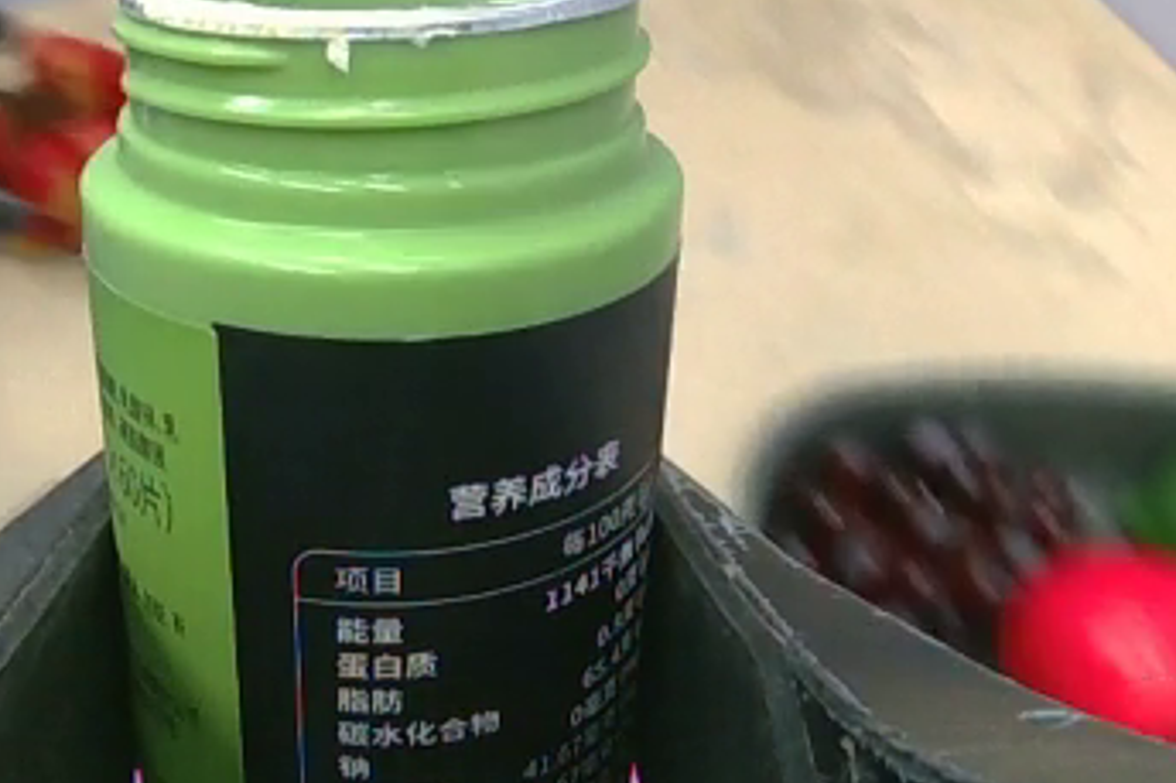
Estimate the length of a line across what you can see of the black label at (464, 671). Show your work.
Actual span ≈ 3.4 cm
Edge pixels: (241, 684), (637, 661)
Apparent span = sqrt((637 - 241)^2 + (684 - 661)^2) = 397 px
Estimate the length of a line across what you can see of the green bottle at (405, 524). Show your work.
Actual span ≈ 4.4 cm
Edge pixels: (117, 524), (651, 524)
Apparent span = 651 - 117 = 534 px
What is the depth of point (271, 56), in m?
0.088
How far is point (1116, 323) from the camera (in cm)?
59.5
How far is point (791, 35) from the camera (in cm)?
71.8
